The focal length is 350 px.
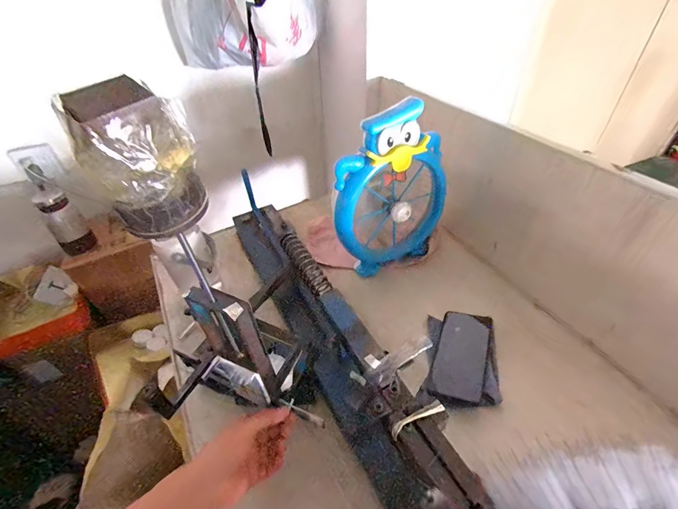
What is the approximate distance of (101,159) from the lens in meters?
0.187

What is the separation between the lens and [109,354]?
39.53 inches

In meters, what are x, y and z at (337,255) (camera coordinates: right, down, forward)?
(-0.004, 0.003, 0.772)

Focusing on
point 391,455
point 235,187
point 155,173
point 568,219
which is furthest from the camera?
point 235,187

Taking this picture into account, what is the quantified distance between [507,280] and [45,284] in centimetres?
120.0

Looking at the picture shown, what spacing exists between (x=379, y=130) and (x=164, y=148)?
1.302ft

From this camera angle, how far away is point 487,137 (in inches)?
25.08

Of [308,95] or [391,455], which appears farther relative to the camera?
[308,95]

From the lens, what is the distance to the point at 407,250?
72.3 cm

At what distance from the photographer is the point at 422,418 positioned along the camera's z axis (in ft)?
1.119

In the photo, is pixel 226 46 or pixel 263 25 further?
pixel 226 46

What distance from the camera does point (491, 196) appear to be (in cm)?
66.1

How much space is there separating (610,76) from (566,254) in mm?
1879

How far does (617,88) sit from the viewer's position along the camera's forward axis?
5.957 ft

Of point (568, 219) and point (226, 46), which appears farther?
point (226, 46)

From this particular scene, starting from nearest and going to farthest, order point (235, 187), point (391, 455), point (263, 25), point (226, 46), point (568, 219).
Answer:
1. point (391, 455)
2. point (568, 219)
3. point (263, 25)
4. point (226, 46)
5. point (235, 187)

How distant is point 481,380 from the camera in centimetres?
51.0

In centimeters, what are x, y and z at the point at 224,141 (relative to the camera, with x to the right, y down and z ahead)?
(-39.8, -39.2, 120.3)

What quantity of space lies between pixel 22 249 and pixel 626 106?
9.401ft

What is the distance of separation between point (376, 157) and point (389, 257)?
23.1 cm

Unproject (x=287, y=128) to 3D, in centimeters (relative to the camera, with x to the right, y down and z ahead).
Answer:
(-17.4, -42.2, 116.4)

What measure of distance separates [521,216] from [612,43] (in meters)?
1.813

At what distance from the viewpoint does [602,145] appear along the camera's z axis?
6.608 feet
